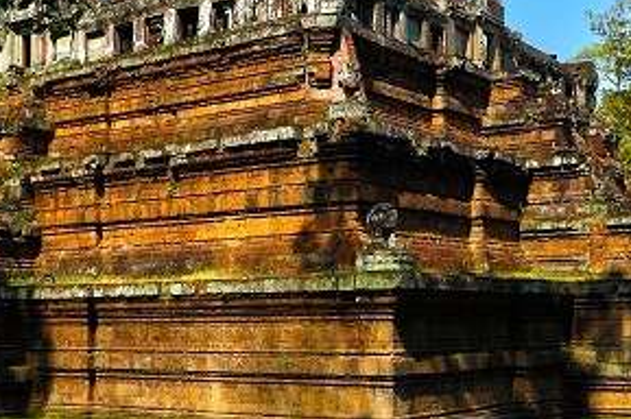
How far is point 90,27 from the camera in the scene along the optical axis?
81.1ft

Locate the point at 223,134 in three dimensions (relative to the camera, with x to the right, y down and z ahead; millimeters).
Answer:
(-1830, -1496, 20461)

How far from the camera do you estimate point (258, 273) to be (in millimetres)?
18326

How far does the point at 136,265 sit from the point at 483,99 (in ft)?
31.0

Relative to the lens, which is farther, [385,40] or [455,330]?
[385,40]

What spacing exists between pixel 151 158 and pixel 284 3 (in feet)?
14.9

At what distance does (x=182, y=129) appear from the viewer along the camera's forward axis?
2168 cm

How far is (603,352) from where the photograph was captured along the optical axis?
20356 millimetres

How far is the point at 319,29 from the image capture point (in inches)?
782

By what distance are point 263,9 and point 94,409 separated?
913 cm

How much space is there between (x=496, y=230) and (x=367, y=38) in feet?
16.4

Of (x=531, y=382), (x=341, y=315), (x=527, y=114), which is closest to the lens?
(x=341, y=315)

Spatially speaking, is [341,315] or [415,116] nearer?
[341,315]

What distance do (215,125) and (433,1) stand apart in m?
7.15

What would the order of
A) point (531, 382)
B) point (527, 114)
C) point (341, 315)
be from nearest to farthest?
point (341, 315) → point (531, 382) → point (527, 114)

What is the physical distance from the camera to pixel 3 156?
2362 centimetres

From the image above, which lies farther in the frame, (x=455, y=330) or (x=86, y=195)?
(x=86, y=195)

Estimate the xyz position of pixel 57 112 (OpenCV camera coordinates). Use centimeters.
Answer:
(-607, -228, 2422)

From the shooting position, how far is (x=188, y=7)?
23.3 meters

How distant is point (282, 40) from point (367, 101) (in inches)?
84.9

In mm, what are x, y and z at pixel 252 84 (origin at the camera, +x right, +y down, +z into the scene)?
(-1287, -2548, 20918)

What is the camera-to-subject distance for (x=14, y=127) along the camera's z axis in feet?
77.1

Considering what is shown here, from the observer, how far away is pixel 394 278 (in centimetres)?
1560
